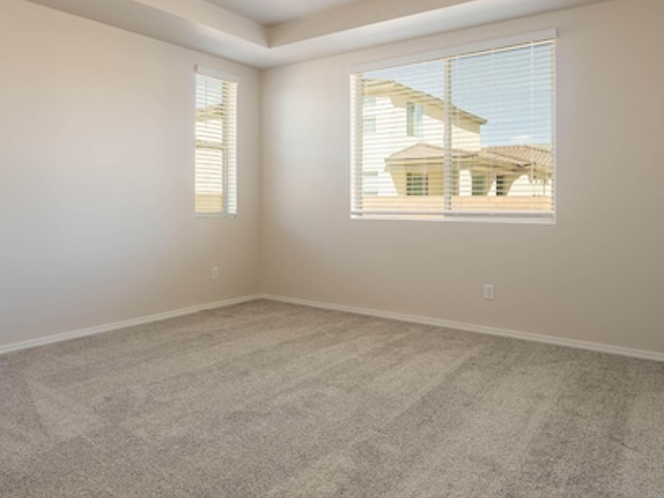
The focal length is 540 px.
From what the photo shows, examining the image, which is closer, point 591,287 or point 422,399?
point 422,399

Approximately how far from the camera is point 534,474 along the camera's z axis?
92.6 inches

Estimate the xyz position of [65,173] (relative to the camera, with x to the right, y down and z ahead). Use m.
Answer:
(-2.12, -0.60, 4.03)

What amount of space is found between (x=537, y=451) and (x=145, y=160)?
375 cm

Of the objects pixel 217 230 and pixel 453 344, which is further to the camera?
pixel 217 230

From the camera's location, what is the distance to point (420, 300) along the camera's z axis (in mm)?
5048

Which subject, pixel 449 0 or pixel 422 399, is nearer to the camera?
pixel 422 399

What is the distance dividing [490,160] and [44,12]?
3.78 meters

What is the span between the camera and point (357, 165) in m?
5.42

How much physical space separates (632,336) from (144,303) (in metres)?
3.89

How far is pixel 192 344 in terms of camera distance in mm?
4111

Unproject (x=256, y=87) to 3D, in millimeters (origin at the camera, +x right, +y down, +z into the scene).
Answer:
(-856, -1822, 5852)

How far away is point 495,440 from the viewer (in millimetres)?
2657

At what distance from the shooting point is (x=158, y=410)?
9.18 ft

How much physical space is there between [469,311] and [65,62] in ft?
12.8

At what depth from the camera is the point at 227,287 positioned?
18.6 feet

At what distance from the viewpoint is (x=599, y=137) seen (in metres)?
4.16

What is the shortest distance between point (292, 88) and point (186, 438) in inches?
163

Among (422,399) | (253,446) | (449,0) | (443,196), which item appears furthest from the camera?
(443,196)

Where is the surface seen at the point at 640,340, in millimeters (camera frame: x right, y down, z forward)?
(2165, 637, 4146)

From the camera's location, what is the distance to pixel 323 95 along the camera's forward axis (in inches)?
216

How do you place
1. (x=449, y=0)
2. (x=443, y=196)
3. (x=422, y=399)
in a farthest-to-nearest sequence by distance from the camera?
(x=443, y=196) > (x=449, y=0) > (x=422, y=399)

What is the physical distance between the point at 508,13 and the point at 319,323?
9.86 ft
